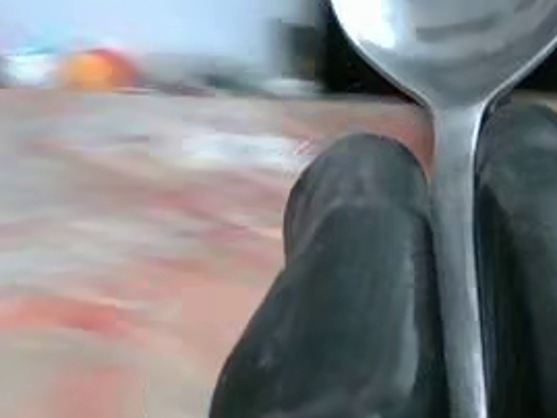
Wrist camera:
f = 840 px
Query: At what distance from the camera does the surface at [208, 245] appear (cm)?
Result: around 51.7 centimeters
Query: I want to know how far the surface at [531, 34] is from the camera. Measure in cm.
Result: around 10.8 centimeters
Query: Tell me the distance from the camera to the surface at [361, 25]. Measure in cm.
Result: around 11.7 centimeters
Query: Can you tell me which is farther away, the surface at [437, 168] or the surface at [249, 183]?
Result: the surface at [249, 183]
Query: Which has more distance from the camera: the surface at [17, 228] or the surface at [116, 315]?
Result: the surface at [17, 228]
Query: Between the surface at [437, 168] and the surface at [361, 25], how far is it (cm)?
Result: around 2.8 centimeters
Query: Between the surface at [116, 315] and the surface at [17, 228], how far is it (cm)?
Result: around 14.9 centimeters
